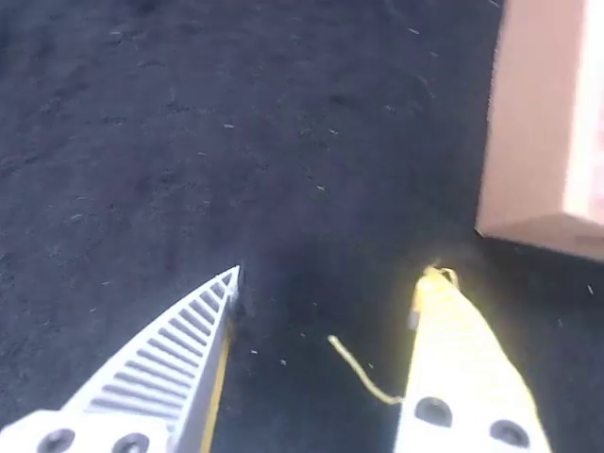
Report the depth value at the spot at pixel <107, 339>. Answer in centimeters. Round it.
=> 16 centimetres
Which of the spot at pixel <452, 358> or the spot at pixel <373, 144> is the shorter distance from the camera?
=> the spot at pixel <452, 358>
Where along the depth axis is the spot at pixel <550, 256>, counting from the camera (centimeters)? Round it.
=> 19 centimetres
What distance separates the spot at pixel <550, 256> from the spot at pixel <364, 150> (centimeters)? Round it.
=> 10 centimetres
